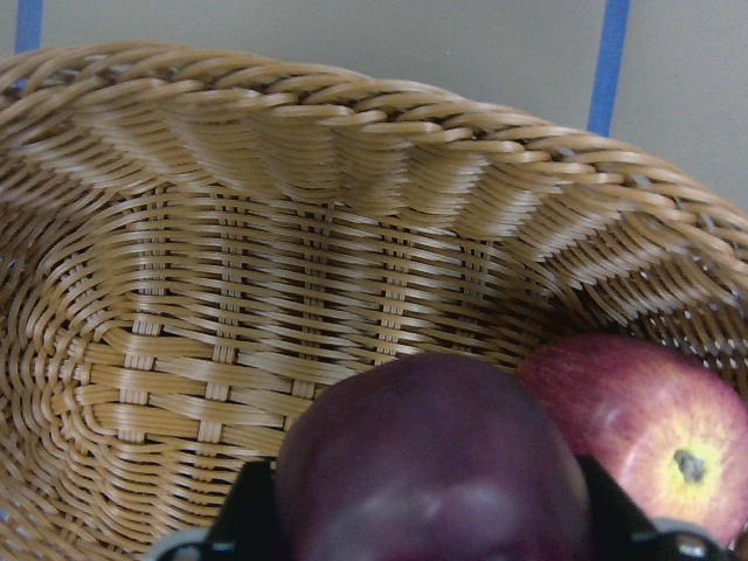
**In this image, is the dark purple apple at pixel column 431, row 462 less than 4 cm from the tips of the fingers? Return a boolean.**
False

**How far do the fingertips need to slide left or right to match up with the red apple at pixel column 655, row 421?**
Right by 68 mm.

